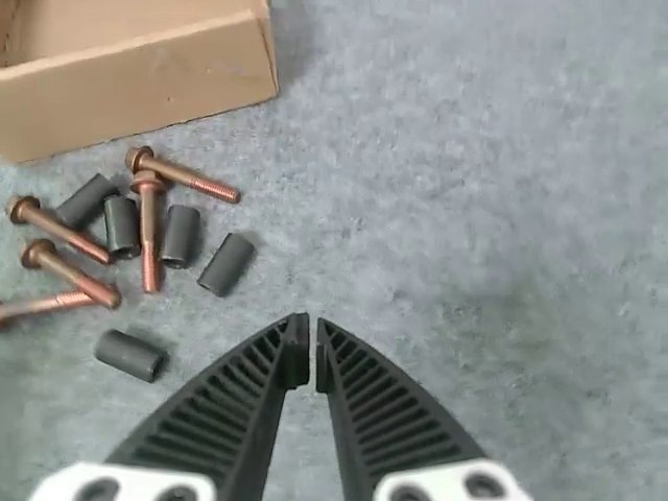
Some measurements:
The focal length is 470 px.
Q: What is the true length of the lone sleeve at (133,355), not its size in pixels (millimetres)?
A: 35
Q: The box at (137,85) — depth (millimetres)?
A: 279
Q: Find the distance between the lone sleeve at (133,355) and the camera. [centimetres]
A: 24.4
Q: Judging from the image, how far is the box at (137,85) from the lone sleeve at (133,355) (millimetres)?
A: 156
